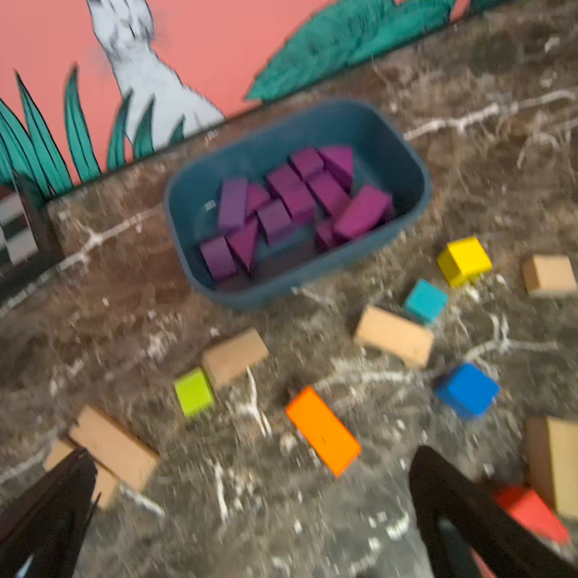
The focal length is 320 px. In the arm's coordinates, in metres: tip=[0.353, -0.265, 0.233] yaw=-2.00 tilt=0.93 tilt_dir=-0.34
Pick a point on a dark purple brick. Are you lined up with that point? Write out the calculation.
Dark purple brick: at (215, 249)
Spot straight below the gripper: (280, 454)
Gap right in the picture ≈ -0.060 m
Gap up in the picture ≈ 0.185 m
Picture right, in the arm's axes = (cos(yaw), sin(yaw)) = (cos(-2.00), sin(-2.00)) = (-0.416, -0.909)
Picture up, in the arm's axes = (-sin(yaw), cos(yaw)) = (0.909, -0.416)
Move = gap right · picture right + gap up · picture up = -0.060 · (-0.416, -0.909) + 0.185 · (0.909, -0.416) = (0.193, -0.022) m
Goal = tip + move = (0.353, -0.265) + (0.193, -0.022) = (0.546, -0.287) m
Length of the move = √(0.193² + (-0.022)²) = 0.194 m
Lined up (within 0.02 m)? 0.194 ≥ 0.02, so no
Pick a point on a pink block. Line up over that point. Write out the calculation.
Pink block: at (298, 199)
Spot straight below the gripper: (280, 454)
Gap right in the picture ≈ 0.032 m
Gap up in the picture ≈ 0.231 m
Picture right, in the arm's axes = (cos(yaw), sin(yaw)) = (cos(-2.00), sin(-2.00)) = (-0.416, -0.909)
Picture up, in the arm's axes = (-sin(yaw), cos(yaw)) = (0.909, -0.416)
Move = gap right · picture right + gap up · picture up = 0.032 · (-0.416, -0.909) + 0.231 · (0.909, -0.416) = (0.197, -0.125) m
Goal = tip + move = (0.353, -0.265) + (0.197, -0.125) = (0.550, -0.390) m
Length of the move = √(0.197² + (-0.125)²) = 0.233 m
Lined up before the move (within 0.02 m)? 0.233 ≥ 0.02, so no
